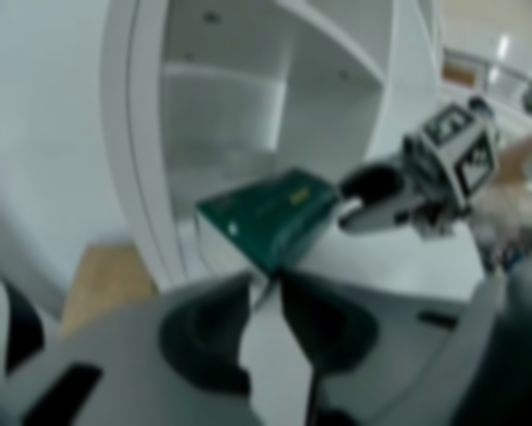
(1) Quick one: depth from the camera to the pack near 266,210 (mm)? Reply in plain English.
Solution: 121 mm or so.
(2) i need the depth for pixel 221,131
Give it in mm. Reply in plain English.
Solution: Roughly 300 mm.
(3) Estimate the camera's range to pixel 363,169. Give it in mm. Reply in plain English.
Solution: Estimated at 204 mm.
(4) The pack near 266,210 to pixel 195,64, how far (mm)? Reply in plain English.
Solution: 294 mm
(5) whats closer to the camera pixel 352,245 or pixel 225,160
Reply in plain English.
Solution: That would be pixel 352,245.
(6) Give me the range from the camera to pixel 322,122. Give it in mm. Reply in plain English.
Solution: Looks like 249 mm.
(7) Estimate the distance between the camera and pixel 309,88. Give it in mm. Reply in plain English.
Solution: 245 mm or so.
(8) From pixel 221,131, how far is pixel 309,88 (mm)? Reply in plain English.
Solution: The distance is about 201 mm.
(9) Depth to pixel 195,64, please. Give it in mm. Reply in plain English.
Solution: Around 191 mm.
